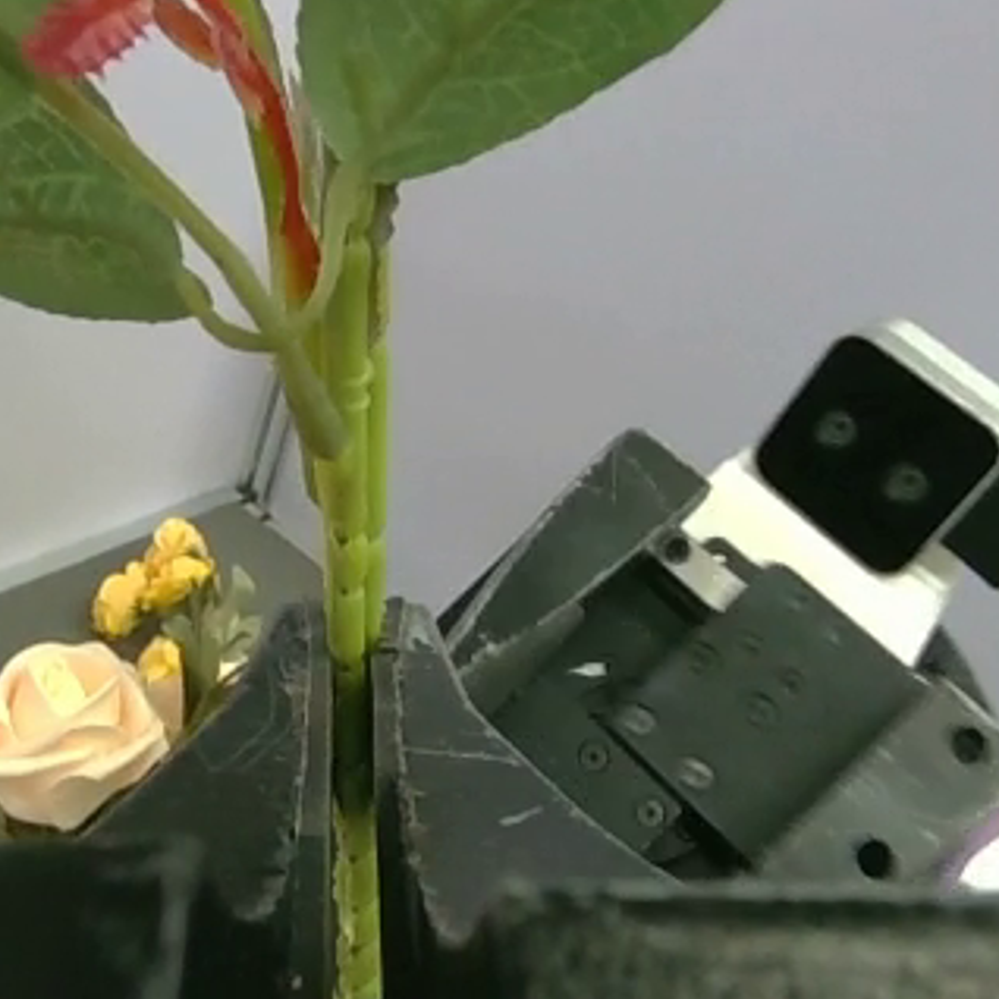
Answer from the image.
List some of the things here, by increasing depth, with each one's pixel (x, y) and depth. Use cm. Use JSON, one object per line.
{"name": "yellow artificial flower", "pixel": [161, 661], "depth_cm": 91.6}
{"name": "yellow artificial flower", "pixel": [120, 598], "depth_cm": 96.3}
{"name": "yellow artificial flower", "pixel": [168, 582], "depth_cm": 97.2}
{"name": "yellow artificial flower", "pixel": [174, 538], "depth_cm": 100.9}

